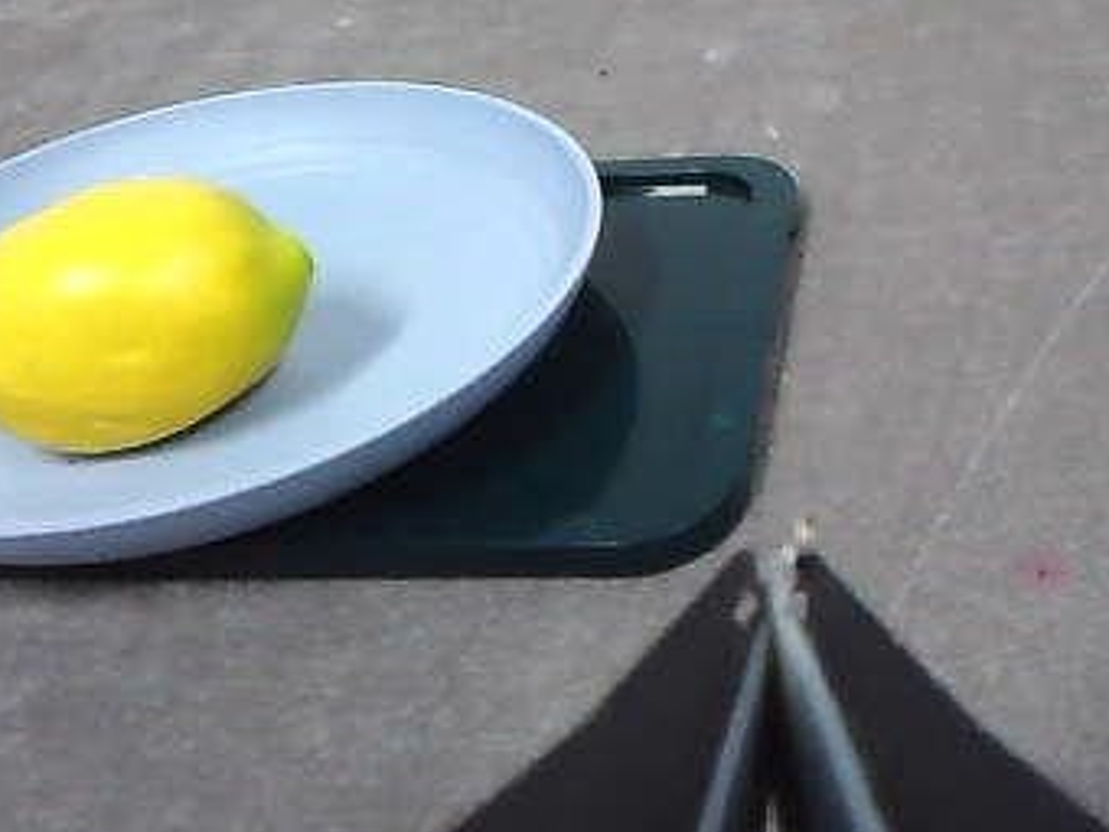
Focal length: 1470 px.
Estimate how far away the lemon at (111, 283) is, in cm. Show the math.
Real span ≈ 5.7 cm
Endpoints: (68, 196), (184, 430)
Span in the image = √((184 - 68)² + (430 - 196)²) = 261 px
Depth = focal length × real span / span in the image = 1470 × 5.7 / 261 = 32.1 cm
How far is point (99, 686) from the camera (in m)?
0.29
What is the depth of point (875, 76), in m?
0.48
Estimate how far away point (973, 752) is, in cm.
9.3
